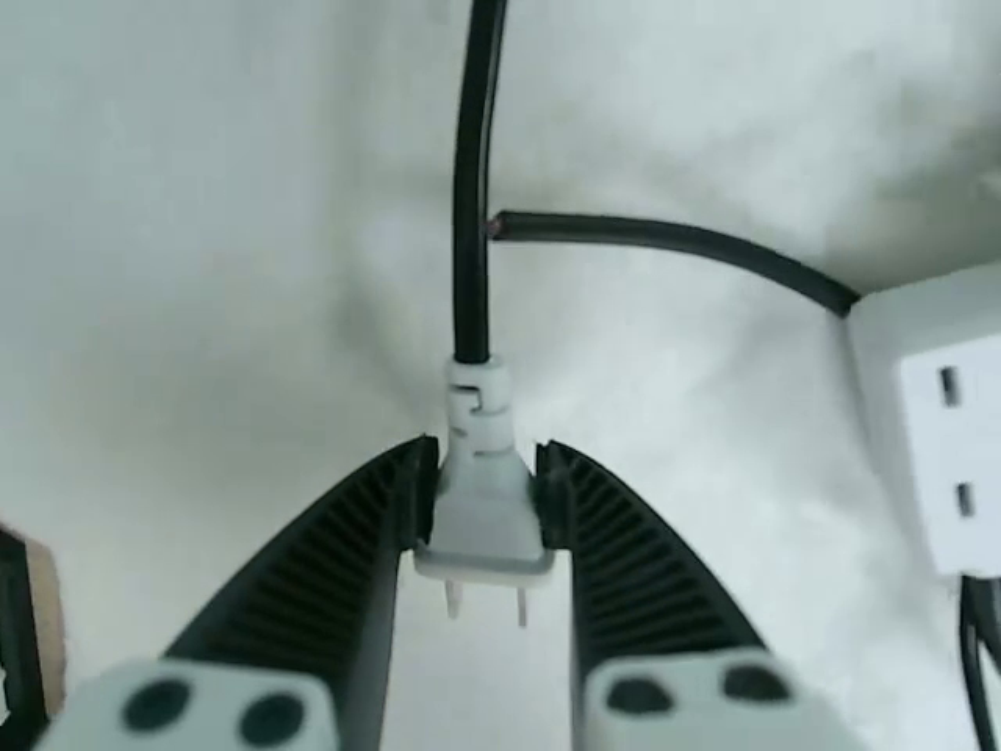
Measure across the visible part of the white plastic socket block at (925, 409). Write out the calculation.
Physical size ≈ 4.2 cm
Opposite edges: (925, 282), (925, 538)
Size in the image = 538 − 282 = 256 px
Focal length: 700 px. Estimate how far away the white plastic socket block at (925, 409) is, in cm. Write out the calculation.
Depth = focal length × physical size / size in the image = 700 × 4.2 / 256 = 11.5 cm
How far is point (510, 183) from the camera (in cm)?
11.7
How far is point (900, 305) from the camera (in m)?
0.113
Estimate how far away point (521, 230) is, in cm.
11.9
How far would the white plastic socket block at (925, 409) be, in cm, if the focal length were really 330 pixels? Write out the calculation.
Depth = focal length × physical size / size in the image = 330 × 4.2 / 256 = 5.4 cm
